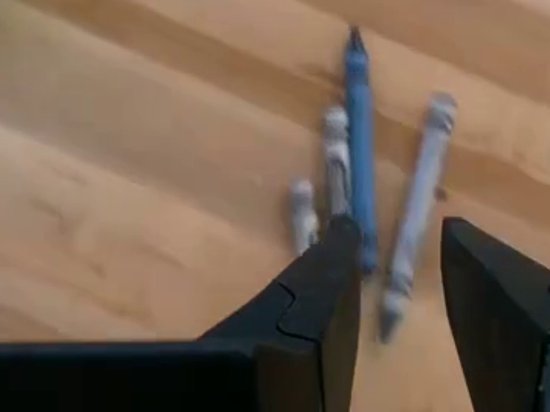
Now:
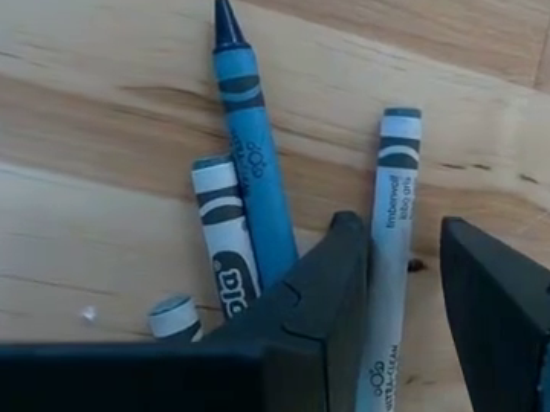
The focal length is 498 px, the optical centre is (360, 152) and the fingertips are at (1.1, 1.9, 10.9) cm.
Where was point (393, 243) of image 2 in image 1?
[429, 175]
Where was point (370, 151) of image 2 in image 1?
[424, 120]
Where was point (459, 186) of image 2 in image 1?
[475, 151]
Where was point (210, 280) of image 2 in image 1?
[324, 171]
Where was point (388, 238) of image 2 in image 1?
[427, 170]
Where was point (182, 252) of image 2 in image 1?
[311, 156]
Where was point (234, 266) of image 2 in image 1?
[339, 168]
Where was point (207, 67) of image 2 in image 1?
[340, 61]
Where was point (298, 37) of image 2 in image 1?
[393, 52]
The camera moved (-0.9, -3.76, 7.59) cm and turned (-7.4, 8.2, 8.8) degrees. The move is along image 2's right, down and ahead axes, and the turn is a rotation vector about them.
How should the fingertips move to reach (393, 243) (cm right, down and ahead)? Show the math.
Match in image 1: (429, 175)
Lens distortion: small
Corrected for the turn = (429, 175) rotated by (7.4, -8.2, -8.8) degrees = (355, 105)
Shift in y = 105 - 243 = -138 px
Pixels from centre = 105 - 152 = -47 px
Depth = (focal length * move down - pixels from centre * move ahead) / shift = (498 * (-3.76) - (-47) * 7.59) / (-138) = (-1872.48 - (-356.73)) / (-138) = -1515.75 / (-138) = 11.0 cm
Right of the camera = (x - centre x) * depth / focal length = (393 - 360) * 11.0 / 498 = 0.7 cm
Down from the camera = (y - centre y) * depth / focal length = (243 - 152) * 11.0 / 498 = 2.0 cm
From the fingertips = (right, down, depth) - fingertips = (0.7, 2.0, 11.0) - (1.1, 1.9, 10.9) = (-0.4, 0.1, 0.1) cm
Is that point where the fingertips would close? yes
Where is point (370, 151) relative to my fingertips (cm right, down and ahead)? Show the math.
Match in image 1: (424, 120)
Lens distortion: small
Corrected for the turn = (424, 120) rotated by (7.4, -8.2, -8.8) degrees = (342, 51)
Shift in y = 51 - 151 = -100 px
Pixels from centre = 51 - 152 = -101 px
Depth = (focal length * move down - pixels from centre * move ahead) / shift = (498 * (-3.76) - (-101) * 7.59) / (-100) = (-1872.48 - (-766.59)) / (-100) = -1105.89 / (-100) = 11.1 cm
Right of the camera = (x - centre x) * depth / focal length = (370 - 360) * 11.1 / 498 = 0.2 cm
Down from the camera = (y - centre y) * depth / focal length = (151 - 152) * 11.1 / 498 = 0.0 cm
From the fingertips = (right, down, depth) - fingertips = (0.2, 0.0, 11.1) - (1.1, 1.9, 10.9) = (-0.9, -1.9, 0.2) cm
Is that point where the fingertips would close? maybe
